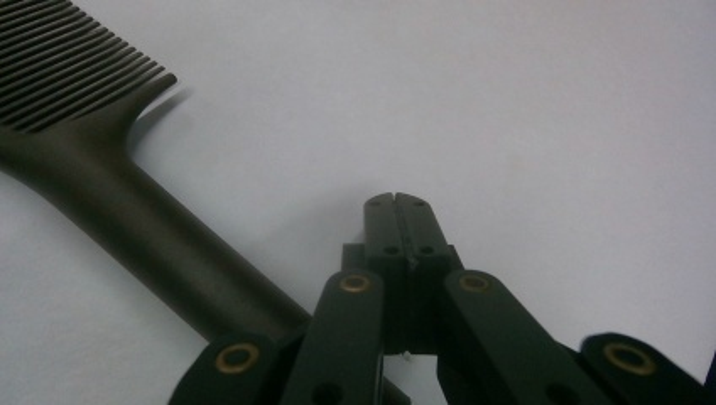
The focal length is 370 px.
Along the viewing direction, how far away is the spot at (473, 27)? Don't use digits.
sixteen centimetres
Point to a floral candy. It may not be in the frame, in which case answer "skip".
skip
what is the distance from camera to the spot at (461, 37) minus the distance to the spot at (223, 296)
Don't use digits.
eight centimetres
